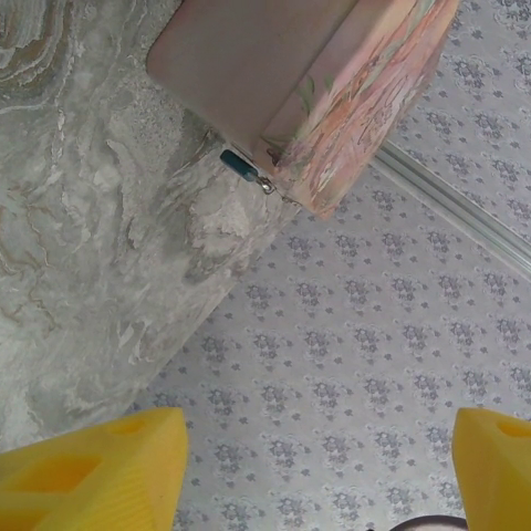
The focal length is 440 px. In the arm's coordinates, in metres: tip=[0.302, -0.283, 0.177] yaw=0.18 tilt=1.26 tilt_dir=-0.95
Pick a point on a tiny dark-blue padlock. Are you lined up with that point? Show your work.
Tiny dark-blue padlock: pixel (240, 166)
Spot straight below the gripper: left of the image
Offset right in the image ≈ 0.068 m
Offset up in the image ≈ -0.211 m
Image right, in the arm's axes = (cos(yaw), sin(yaw)) = (cos(0.18), sin(0.18)) = (0.984, 0.179)
Image up, in the arm's axes = (-sin(yaw), cos(yaw)) = (-0.179, 0.984)
Move = offset right × image right + offset up × image up = 0.068 × (0.984, 0.179) + (-0.211) × (-0.179, 0.984) = (0.105, -0.195) m
Target = tip + move = (0.302, -0.283) + (0.105, -0.195) = (0.407, -0.478) m
Distance to move = √(0.105² + (-0.195)²) = 0.221 m
Lined up (within 0.02 m)? 0.221 ≥ 0.02, so no
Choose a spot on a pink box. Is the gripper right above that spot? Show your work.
Pink box: pixel (318, 77)
Spot straight below the gripper: left of the image
Offset right in the image ≈ 0.104 m
Offset up in the image ≈ -0.092 m
Image right, in the arm's axes = (cos(yaw), sin(yaw)) = (cos(0.18), sin(0.18)) = (0.984, 0.179)
Image up, in the arm's axes = (-sin(yaw), cos(yaw)) = (-0.179, 0.984)
Move = offset right × image right + offset up × image up = 0.104 × (0.984, 0.179) + (-0.092) × (-0.179, 0.984) = (0.119, -0.072) m
Target = tip + move = (0.302, -0.283) + (0.119, -0.072) = (0.421, -0.355) m
Distance to move = √(0.119² + (-0.072)²) = 0.139 m
Lined up (within 0.02 m)? 0.139 ≥ 0.02, so no
